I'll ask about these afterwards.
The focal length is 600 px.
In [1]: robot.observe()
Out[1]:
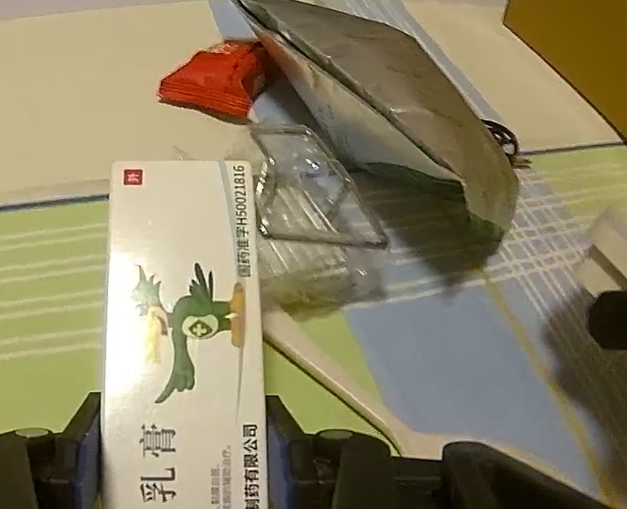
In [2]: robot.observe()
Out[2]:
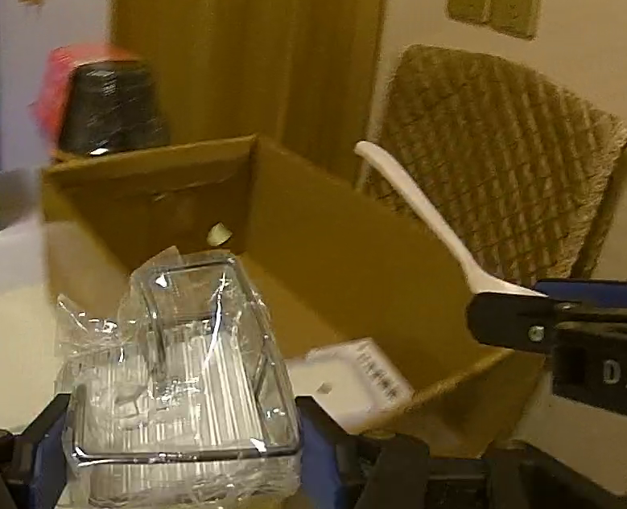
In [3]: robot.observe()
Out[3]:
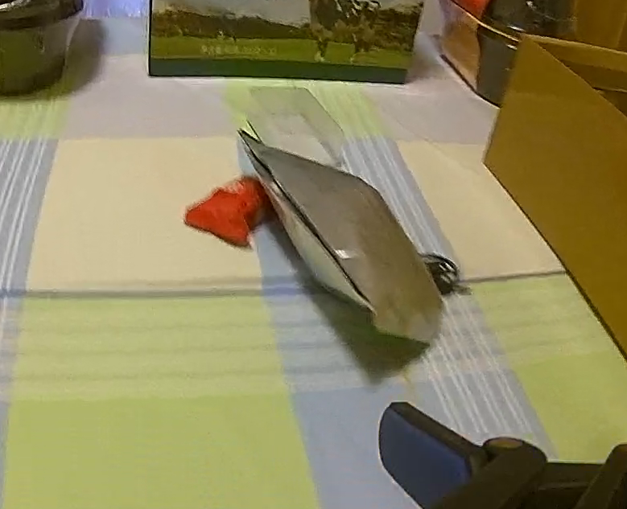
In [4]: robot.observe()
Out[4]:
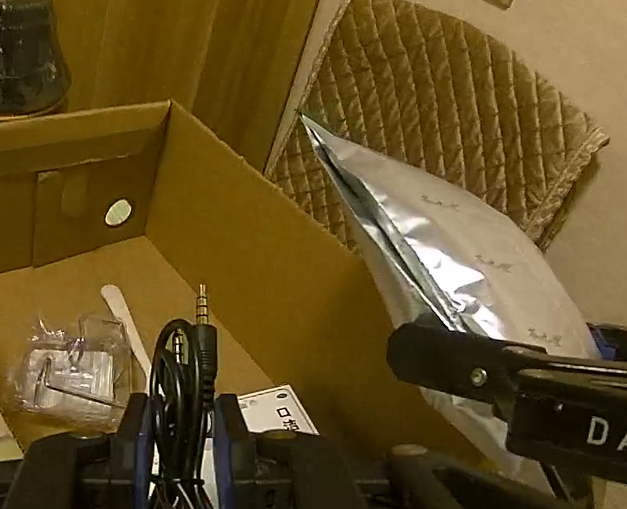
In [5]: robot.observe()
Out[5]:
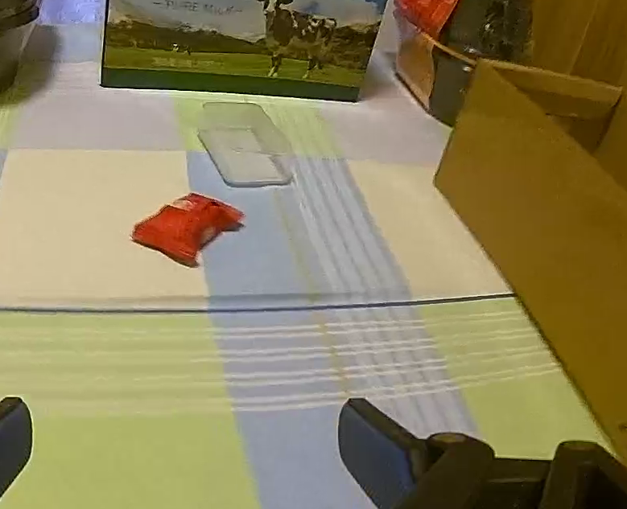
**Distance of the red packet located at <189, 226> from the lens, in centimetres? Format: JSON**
{"estimate_cm": 38.2}

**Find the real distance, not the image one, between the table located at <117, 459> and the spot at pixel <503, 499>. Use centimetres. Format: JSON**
{"estimate_cm": 22.1}

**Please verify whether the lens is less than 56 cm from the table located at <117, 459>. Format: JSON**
{"estimate": true}

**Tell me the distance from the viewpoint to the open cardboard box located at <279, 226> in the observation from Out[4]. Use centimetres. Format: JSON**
{"estimate_cm": 38.1}

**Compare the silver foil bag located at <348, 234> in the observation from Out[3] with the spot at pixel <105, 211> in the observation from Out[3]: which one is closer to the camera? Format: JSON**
{"estimate": "silver foil bag located at <348, 234> in the observation from Out[3]"}

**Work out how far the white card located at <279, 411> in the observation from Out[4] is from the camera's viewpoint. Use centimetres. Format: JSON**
{"estimate_cm": 36.4}

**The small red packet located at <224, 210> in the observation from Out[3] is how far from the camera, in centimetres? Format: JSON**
{"estimate_cm": 38.8}

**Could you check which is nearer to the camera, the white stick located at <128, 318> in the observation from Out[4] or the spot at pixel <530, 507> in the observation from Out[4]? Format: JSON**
{"estimate": "spot at pixel <530, 507> in the observation from Out[4]"}

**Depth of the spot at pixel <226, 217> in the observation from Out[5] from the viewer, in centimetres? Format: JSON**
{"estimate_cm": 41.3}

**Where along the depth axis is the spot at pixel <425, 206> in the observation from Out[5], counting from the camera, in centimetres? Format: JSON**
{"estimate_cm": 51.6}

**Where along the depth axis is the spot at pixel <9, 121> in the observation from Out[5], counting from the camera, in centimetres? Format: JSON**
{"estimate_cm": 45.2}

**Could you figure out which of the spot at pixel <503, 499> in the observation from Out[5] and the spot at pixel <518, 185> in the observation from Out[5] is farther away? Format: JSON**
{"estimate": "spot at pixel <518, 185> in the observation from Out[5]"}

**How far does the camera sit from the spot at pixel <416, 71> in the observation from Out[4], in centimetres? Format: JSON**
{"estimate_cm": 76.4}

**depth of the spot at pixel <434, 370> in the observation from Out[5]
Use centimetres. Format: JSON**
{"estimate_cm": 37.4}

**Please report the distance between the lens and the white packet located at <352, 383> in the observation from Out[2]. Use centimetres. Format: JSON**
{"estimate_cm": 37.8}

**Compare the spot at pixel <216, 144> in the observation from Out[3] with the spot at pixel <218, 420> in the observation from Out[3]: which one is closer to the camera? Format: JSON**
{"estimate": "spot at pixel <218, 420> in the observation from Out[3]"}

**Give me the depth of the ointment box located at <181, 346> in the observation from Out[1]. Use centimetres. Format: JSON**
{"estimate_cm": 13.5}

